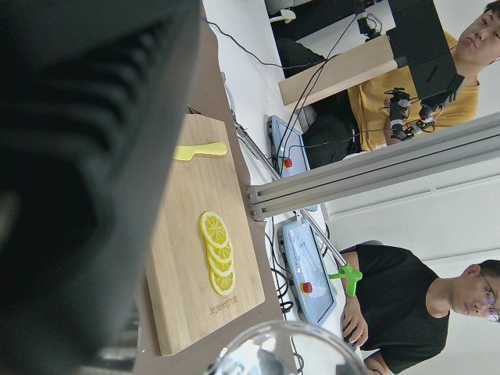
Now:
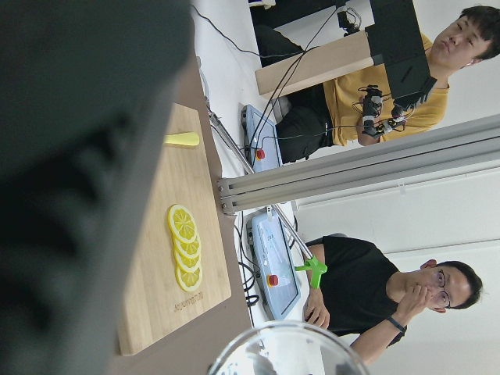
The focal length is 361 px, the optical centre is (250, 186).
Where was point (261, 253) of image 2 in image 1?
[293, 261]
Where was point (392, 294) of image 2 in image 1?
[434, 302]
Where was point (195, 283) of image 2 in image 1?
[229, 288]
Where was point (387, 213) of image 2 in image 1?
[424, 219]
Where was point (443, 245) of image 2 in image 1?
[484, 250]
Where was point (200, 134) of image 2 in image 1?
[227, 144]
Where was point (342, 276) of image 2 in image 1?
[379, 283]
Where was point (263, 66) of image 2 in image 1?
[286, 77]
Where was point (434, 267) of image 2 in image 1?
[477, 273]
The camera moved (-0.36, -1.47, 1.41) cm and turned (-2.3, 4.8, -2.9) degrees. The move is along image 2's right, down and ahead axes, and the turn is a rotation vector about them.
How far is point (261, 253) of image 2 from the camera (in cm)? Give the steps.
In image 1: (293, 261)
Lens distortion: small
With the camera's turn undone = (293, 261) rotated by (2.3, -4.8, 2.9) degrees = (259, 247)
Disparity in y = 247 - 253 = -6 px, too small to triangulate
Depth by eye ≈ 96.8 cm
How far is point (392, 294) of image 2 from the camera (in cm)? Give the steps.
In image 1: (434, 302)
Lens distortion: small
With the camera's turn undone = (434, 302) rotated by (2.3, -4.8, 2.9) degrees = (390, 290)
Disparity in y = 290 - 294 = -4 px, too small to triangulate
Depth by eye ≈ 141.9 cm
